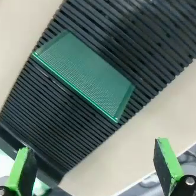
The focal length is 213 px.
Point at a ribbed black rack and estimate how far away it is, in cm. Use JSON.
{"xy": [162, 34], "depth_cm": 25.1}
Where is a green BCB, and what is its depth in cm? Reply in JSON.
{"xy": [84, 76], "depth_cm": 24.6}
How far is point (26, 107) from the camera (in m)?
0.352
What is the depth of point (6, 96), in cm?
38.1
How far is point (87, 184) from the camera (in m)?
0.440
